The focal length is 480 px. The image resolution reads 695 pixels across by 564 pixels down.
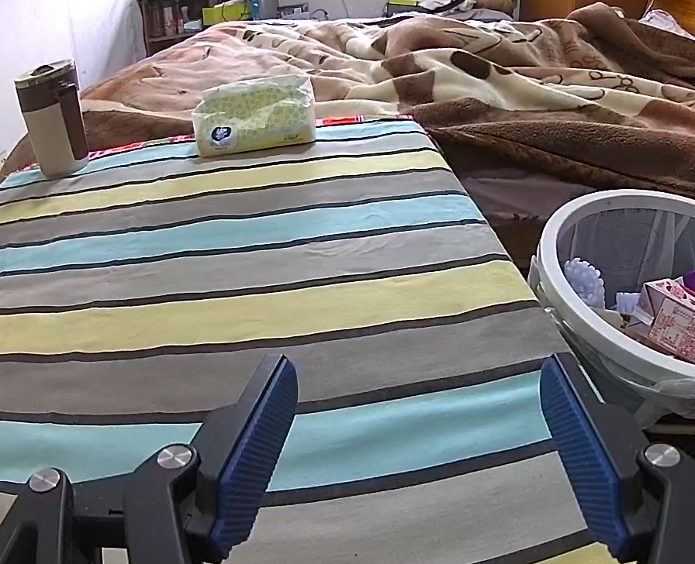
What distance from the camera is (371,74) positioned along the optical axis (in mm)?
921

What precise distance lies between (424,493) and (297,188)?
30.4 cm

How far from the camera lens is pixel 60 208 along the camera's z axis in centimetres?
44.0

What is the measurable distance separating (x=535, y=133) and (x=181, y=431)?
580 millimetres

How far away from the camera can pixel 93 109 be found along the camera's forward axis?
71.9 cm

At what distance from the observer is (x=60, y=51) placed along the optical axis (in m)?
1.510

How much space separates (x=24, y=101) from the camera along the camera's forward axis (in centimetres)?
44.1

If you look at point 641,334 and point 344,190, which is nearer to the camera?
point 641,334

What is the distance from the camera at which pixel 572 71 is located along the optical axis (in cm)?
87.9

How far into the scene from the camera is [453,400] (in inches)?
9.05

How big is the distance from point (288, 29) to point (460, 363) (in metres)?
1.458

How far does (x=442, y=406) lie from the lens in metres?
0.228

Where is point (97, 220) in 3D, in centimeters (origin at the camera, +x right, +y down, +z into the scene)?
(-24.1, -5.2, 40.9)

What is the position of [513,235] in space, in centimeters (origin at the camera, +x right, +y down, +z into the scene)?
(23.6, -6.5, 65.2)

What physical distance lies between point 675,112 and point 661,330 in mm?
658

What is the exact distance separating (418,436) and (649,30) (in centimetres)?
120.3

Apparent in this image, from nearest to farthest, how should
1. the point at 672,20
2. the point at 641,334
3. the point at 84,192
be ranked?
the point at 641,334 < the point at 84,192 < the point at 672,20

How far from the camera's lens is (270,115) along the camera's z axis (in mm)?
488

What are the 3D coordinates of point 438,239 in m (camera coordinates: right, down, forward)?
(0.067, -0.031, 0.346)

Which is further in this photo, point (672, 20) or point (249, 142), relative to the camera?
point (672, 20)

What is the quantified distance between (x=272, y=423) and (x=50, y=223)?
43.1 cm

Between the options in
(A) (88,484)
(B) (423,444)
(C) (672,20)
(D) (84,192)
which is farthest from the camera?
(C) (672,20)

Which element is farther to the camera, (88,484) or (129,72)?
(129,72)
